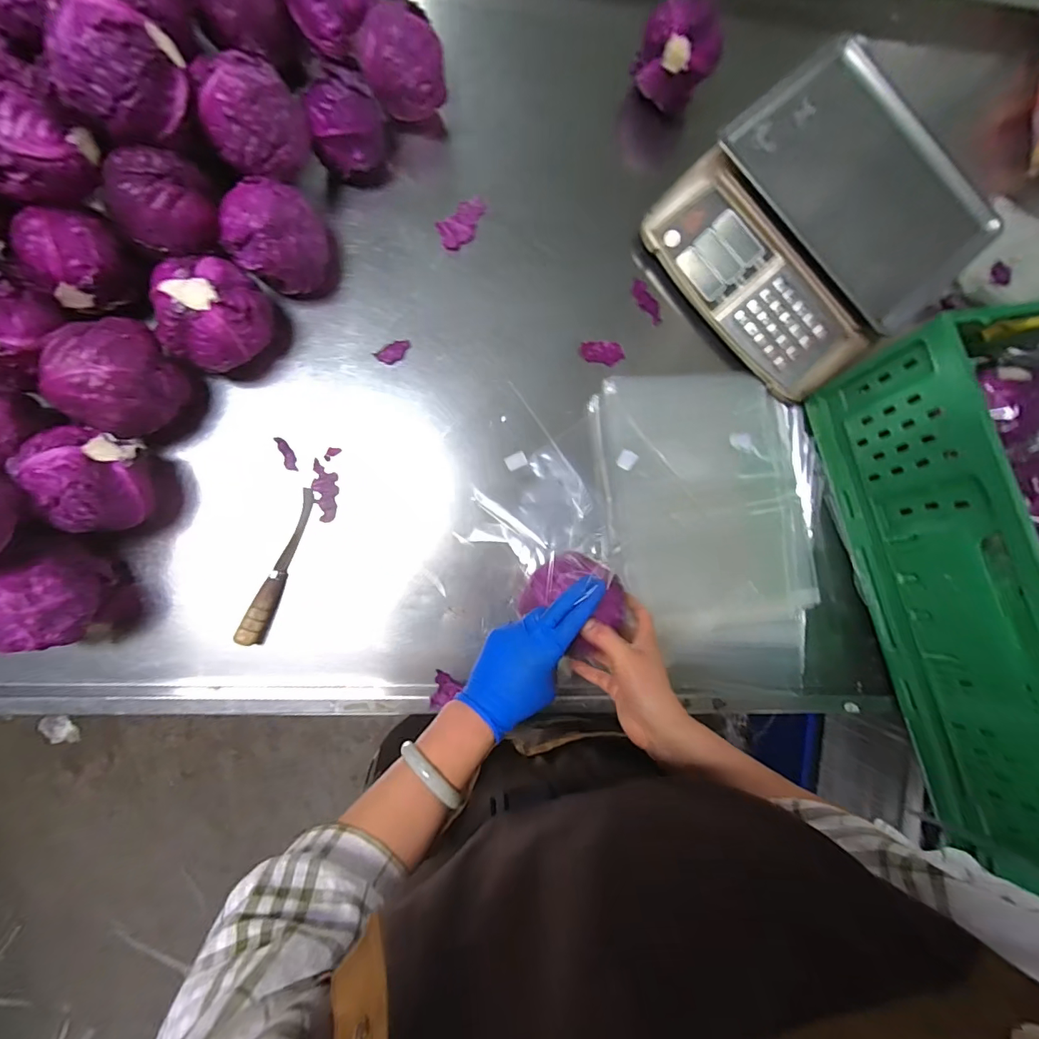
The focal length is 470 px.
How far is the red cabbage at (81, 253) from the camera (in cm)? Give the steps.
Opposite edges: (13, 264), (134, 265)
Physical size across the line of sight ≈ 13.9 cm
Size in the image = √((134 - 13)² + (265 - 264)²) = 121 px
Distance from the camera = focal length × physical size / size in the image = 470 × 13.9 / 121 = 54.0 cm
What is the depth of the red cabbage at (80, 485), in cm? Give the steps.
Opposite edges: (6, 471), (150, 471)
Physical size across the line of sight ≈ 16.5 cm
Size in the image = 150 - 6 = 144 px
Distance from the camera = focal length × physical size / size in the image = 470 × 16.5 / 144 = 53.9 cm
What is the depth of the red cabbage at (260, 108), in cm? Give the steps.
Opposite edges: (218, 53), (290, 182)
Physical size across the line of sight ≈ 17.1 cm
Size in the image = √((290 - 218)² + (182 - 53)²) = 148 px
Distance from the camera = focal length × physical size / size in the image = 470 × 17.1 / 148 = 54.3 cm
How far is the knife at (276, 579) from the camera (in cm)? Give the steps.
Opposite edges: (314, 494), (241, 646)
Physical size across the line of sight ≈ 21.0 cm
Size in the image = √((314 - 241)² + (646 - 494)²) = 169 px
Distance from the camera = focal length × physical size / size in the image = 470 × 21.0 / 169 = 58.4 cm
